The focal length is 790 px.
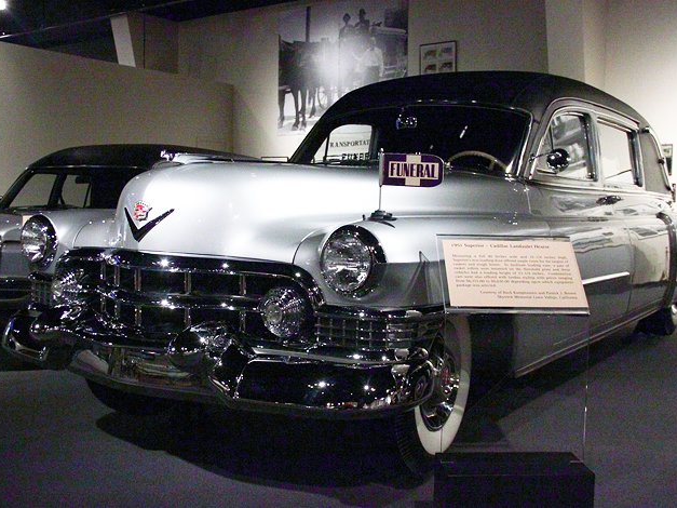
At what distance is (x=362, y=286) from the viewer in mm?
2618

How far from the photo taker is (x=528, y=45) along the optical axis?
10.1 meters

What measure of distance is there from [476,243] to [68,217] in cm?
295

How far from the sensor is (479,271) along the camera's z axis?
8.28 ft

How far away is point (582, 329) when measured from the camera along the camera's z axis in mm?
2666

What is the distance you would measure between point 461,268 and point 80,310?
1558 mm

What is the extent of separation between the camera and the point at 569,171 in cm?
419

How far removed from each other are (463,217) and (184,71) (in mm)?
11835

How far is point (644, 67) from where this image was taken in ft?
30.7

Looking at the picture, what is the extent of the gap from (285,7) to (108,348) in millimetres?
10535

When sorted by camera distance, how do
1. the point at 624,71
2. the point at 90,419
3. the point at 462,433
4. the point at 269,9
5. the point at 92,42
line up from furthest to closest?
the point at 92,42 > the point at 269,9 > the point at 624,71 > the point at 90,419 > the point at 462,433

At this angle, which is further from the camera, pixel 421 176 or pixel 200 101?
pixel 200 101

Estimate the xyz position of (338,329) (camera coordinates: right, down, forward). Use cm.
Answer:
(0, 25, 264)

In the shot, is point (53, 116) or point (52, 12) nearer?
point (53, 116)

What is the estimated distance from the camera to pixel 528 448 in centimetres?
265

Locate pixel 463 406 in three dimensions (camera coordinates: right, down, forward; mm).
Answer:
(501, 611, 3169)

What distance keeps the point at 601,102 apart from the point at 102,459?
3.46 metres

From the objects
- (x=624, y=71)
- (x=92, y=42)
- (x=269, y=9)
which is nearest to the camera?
(x=624, y=71)

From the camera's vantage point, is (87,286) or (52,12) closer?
(87,286)

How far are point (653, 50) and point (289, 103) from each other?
5.53m

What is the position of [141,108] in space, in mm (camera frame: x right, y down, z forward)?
(-2976, -2200, 12067)

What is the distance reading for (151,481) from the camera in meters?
2.97

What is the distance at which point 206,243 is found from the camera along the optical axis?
112 inches
